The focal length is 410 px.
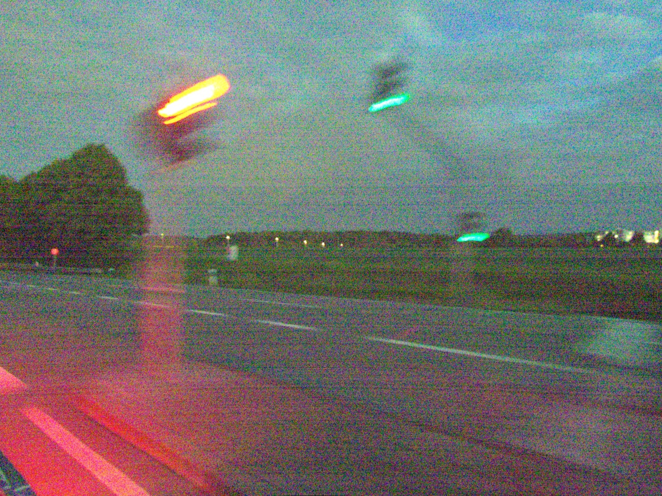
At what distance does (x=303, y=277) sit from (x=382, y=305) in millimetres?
10788

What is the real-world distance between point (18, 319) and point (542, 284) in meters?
17.3

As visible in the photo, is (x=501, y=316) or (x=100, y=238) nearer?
(x=501, y=316)

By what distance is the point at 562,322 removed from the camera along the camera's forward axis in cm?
1069

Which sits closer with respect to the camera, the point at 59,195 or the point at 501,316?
the point at 501,316

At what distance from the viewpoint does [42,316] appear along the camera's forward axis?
30.8 feet

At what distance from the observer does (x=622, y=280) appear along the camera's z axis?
15.6m

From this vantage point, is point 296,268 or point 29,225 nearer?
point 296,268

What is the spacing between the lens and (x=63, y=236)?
45.9m

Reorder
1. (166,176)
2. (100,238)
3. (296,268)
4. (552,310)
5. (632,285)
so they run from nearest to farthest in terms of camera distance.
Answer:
(166,176), (552,310), (632,285), (296,268), (100,238)

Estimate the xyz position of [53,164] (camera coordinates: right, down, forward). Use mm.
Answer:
(-30633, -8953, 44583)

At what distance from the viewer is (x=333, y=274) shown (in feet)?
79.1

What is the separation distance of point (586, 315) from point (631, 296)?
3.00 metres

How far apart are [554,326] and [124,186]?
46558 mm

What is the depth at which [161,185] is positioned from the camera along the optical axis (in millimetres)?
4316

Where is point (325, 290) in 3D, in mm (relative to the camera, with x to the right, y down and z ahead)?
(-287, 2113, 21065)

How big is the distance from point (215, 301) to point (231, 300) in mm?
655

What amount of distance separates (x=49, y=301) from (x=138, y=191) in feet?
112

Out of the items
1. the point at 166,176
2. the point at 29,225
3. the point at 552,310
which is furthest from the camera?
the point at 29,225

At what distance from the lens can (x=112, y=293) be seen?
1683 cm

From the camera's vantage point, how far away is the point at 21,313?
9984 mm

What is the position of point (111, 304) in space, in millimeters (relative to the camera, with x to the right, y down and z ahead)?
(-6708, 1694, 12425)

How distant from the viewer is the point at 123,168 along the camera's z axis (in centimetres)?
4592
